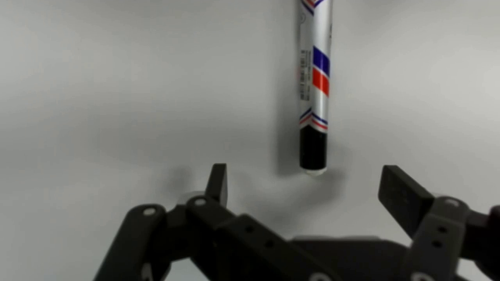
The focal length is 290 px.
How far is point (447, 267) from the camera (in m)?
0.073
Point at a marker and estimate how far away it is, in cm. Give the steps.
Pixel: (313, 104)
Endpoints: (299, 87), (329, 87)
Apparent size = 329 - 299 = 30 px
Physical size: about 1.5 cm
Distance from the camera = focal length * physical size / apparent size = 290 * 1.5 / 30 = 14.5 cm
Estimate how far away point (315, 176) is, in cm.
18.0
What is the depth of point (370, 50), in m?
0.153
